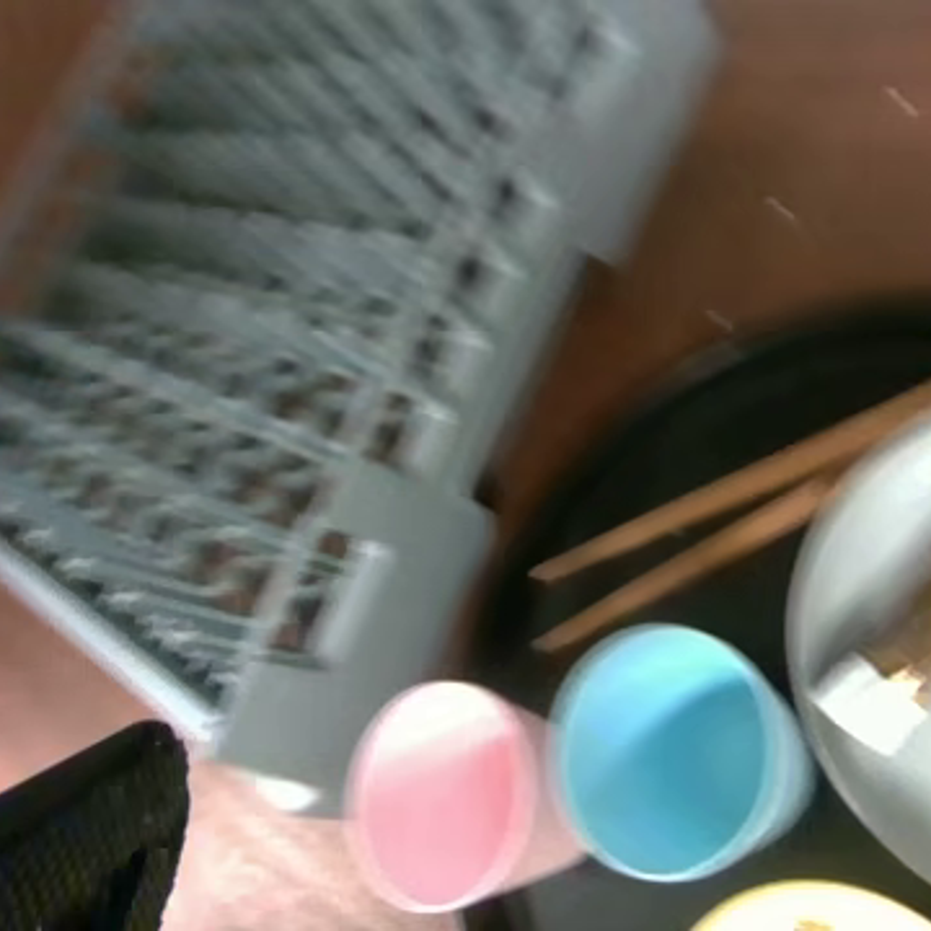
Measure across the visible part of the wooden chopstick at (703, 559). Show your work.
Actual size ≈ 15.1 cm
Endpoints: (542, 649), (831, 488)
Size in the image = √((831 - 542)² + (649 - 488)²) = 331 px
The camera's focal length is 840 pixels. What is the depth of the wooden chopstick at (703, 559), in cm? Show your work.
Depth = focal length · actual size / size in the image = 840 · 15.1 / 331 = 38.3 cm
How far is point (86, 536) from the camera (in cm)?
56.5
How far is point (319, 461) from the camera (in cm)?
48.7
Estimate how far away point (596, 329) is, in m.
0.456
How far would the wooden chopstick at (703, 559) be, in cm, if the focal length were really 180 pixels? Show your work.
Depth = focal length · actual size / size in the image = 180 · 15.1 / 331 = 8.2 cm
